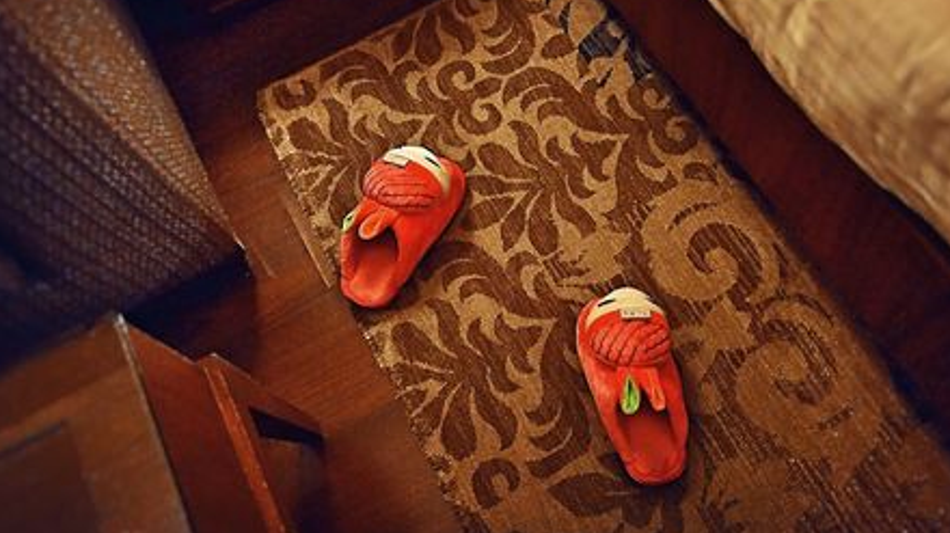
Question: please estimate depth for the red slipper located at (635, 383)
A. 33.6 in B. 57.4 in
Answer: B

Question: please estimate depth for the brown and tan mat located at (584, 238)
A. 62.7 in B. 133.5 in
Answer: A

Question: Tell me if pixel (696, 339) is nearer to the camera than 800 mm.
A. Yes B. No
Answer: B

